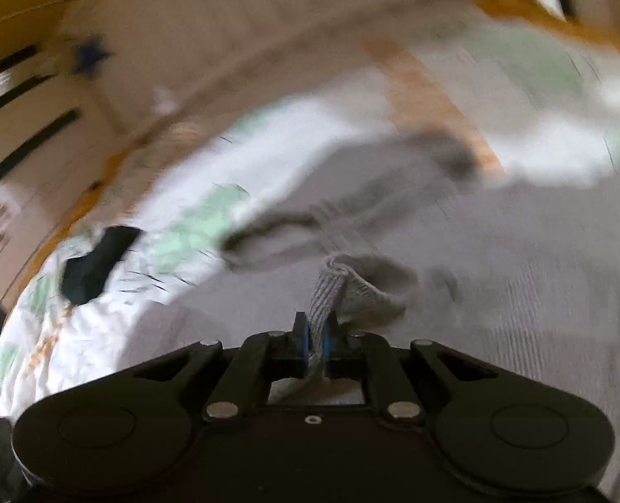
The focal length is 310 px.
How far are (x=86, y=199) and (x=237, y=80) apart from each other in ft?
2.617

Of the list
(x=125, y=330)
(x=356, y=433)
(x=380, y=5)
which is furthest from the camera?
(x=380, y=5)

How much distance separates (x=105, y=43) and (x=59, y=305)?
3.829 ft

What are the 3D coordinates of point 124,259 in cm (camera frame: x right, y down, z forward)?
(-41.3, 1.6, 59.4)

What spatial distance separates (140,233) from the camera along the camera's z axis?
2.139 feet

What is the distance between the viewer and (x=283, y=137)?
0.590 meters

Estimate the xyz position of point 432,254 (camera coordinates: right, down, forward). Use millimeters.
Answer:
(85, 2, 202)

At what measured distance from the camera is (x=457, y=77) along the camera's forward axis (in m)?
0.420

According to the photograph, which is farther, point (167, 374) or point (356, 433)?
point (167, 374)

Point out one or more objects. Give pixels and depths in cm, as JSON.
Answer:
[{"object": "ribbed cuff", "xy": [353, 284], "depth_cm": 14.6}]

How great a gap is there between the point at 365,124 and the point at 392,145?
0.488 feet

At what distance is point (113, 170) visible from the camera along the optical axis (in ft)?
3.787

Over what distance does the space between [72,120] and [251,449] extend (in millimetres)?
1564

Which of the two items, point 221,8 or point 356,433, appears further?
point 221,8

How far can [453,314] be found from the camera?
162 millimetres

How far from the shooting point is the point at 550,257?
0.148 m

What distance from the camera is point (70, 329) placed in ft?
1.629

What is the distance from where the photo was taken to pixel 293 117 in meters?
0.627
